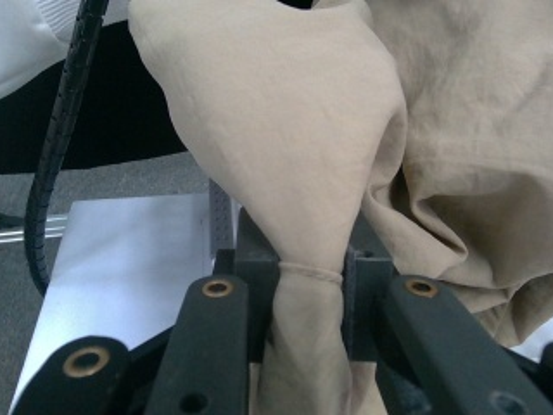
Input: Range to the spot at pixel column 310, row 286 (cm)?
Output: 7.9 cm
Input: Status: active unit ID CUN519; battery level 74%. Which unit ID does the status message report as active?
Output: CUN519
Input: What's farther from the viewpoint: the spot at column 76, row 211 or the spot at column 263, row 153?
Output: the spot at column 76, row 211
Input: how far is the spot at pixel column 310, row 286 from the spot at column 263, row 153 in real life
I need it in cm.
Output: 3.1 cm
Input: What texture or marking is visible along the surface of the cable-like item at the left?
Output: Segmented, ridged bands
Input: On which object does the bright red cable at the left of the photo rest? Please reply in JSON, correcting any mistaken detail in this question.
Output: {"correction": "The cable at the left is black, not bright red.", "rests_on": null, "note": "It hangs down at the left and is not clearly resting on any object."}
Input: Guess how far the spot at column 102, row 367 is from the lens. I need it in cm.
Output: 5.5 cm
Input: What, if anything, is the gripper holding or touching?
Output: The gripper is holding a gathered section of beige fabric between its jaws.
